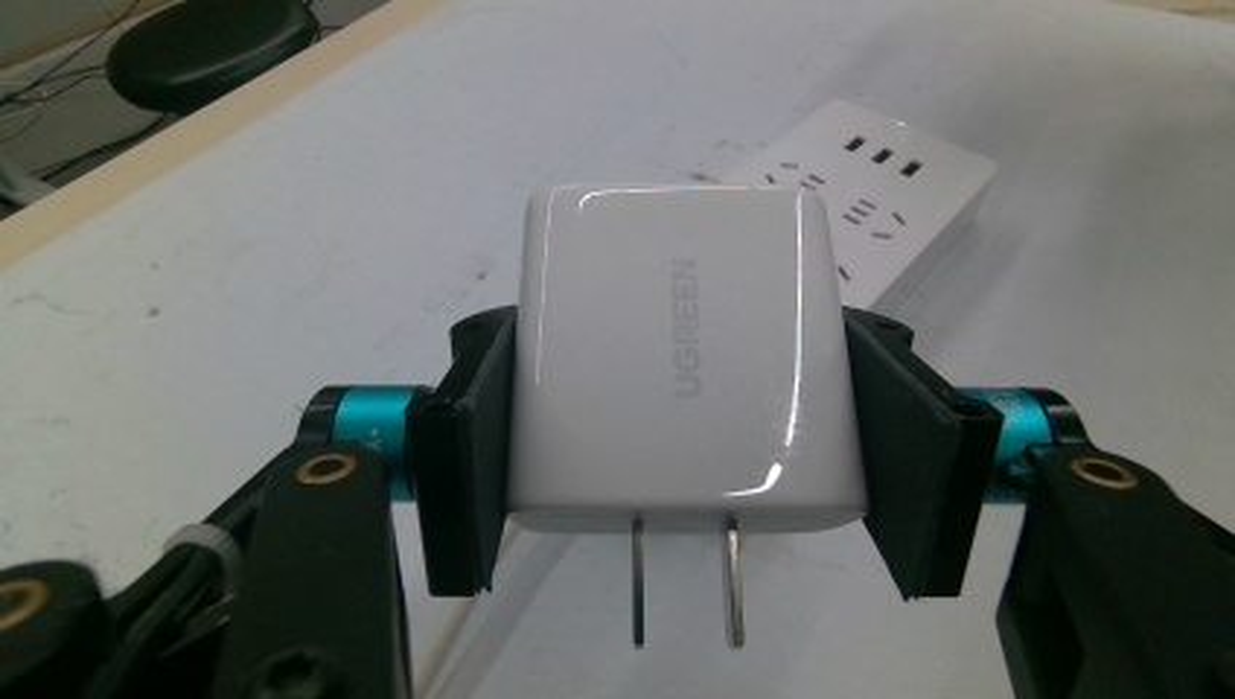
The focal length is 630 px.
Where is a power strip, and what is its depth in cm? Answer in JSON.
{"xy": [898, 182], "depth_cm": 27.3}
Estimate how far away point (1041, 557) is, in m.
0.068
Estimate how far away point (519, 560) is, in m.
0.207
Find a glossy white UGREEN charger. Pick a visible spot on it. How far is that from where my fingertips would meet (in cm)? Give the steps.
Where the fingertips would meet: pixel (671, 391), depth ~ 11.4 cm
Glossy white UGREEN charger: pixel (688, 426), depth ~ 8.8 cm
Ahead = object depth - fingertip depth = 8.8 - 11.4 = -2.6 cm
Right of the fingertips ~ 0.0 cm
Down from the fingertips ~ 0.3 cm
Straight-line distance = sqrt(ahead**2 + right**2 + down**2) = sqrt((-2.6)**2 + 0.0**2 + 0.3**2) = 2.6 cm
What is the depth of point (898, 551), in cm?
8.2
